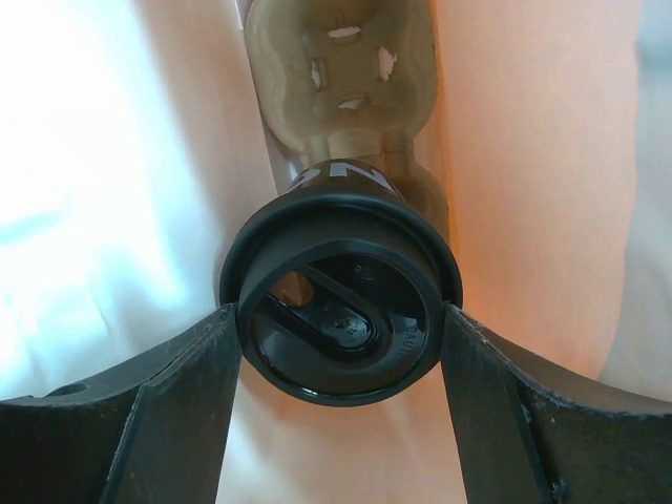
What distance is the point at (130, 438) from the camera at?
6.4 centimetres.
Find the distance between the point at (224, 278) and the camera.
14.4 centimetres.
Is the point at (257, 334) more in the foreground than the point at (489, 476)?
No.
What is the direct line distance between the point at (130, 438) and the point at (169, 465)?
1.8 centimetres.
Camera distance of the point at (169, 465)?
7.8 centimetres.
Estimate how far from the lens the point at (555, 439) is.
6.1 centimetres.
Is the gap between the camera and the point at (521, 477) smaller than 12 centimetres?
Yes.
